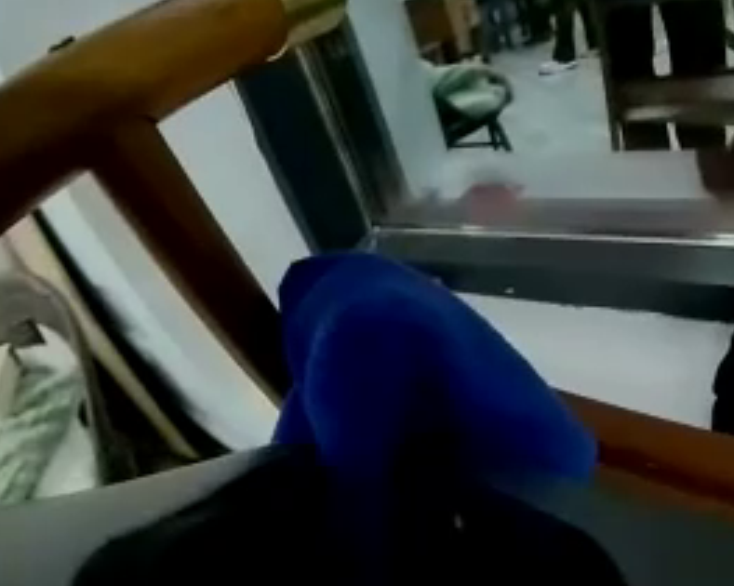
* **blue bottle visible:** no
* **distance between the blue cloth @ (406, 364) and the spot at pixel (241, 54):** 3.5 inches
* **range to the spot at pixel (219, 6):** 3.5 inches
